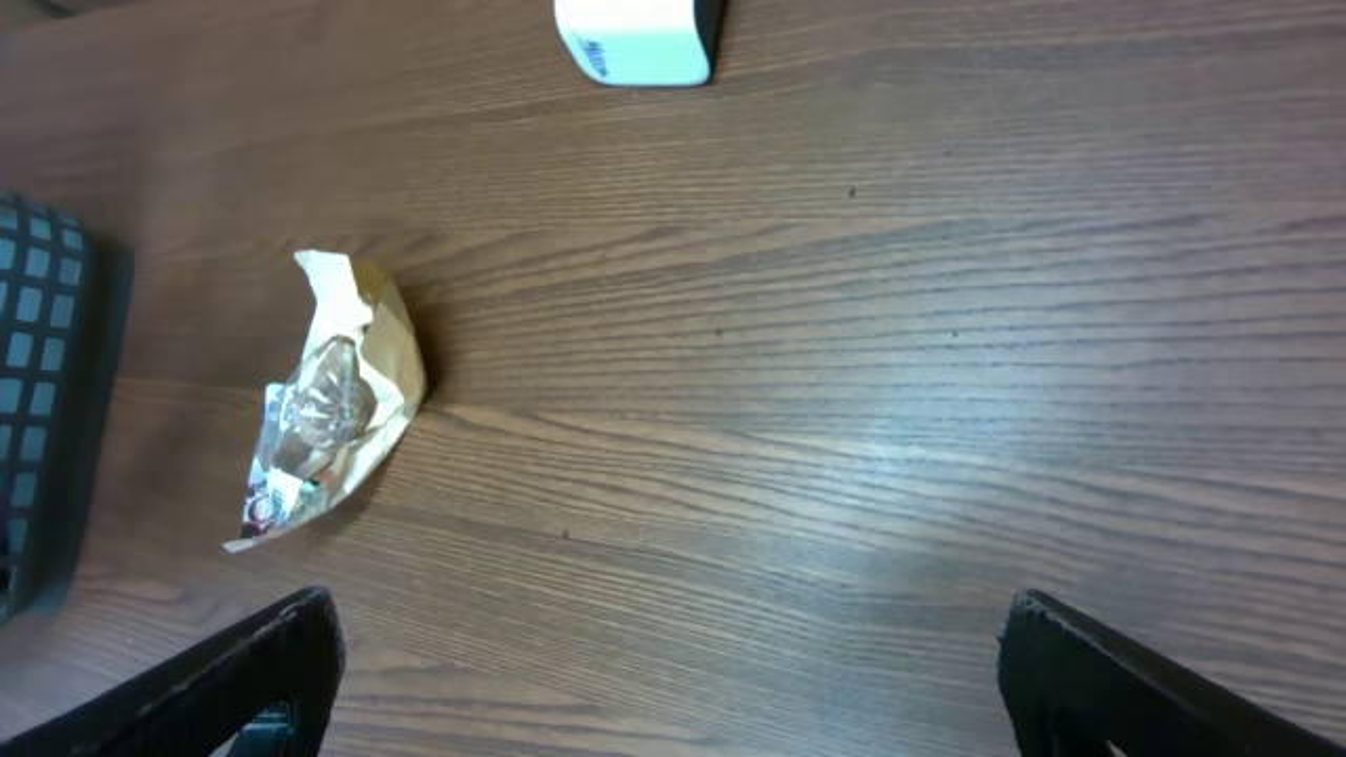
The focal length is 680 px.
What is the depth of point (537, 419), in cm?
43.3
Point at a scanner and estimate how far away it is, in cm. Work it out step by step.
Location: (640, 38)
Endpoints: (564, 44), (718, 44)
Apparent size = 718 - 564 = 154 px
Real size ~ 9.4 cm
Distance from the camera = focal length * real size / apparent size = 680 * 9.4 / 154 = 41.5 cm
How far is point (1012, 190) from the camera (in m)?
0.348
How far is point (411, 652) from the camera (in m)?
0.444
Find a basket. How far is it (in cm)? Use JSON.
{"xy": [43, 379], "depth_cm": 56.9}
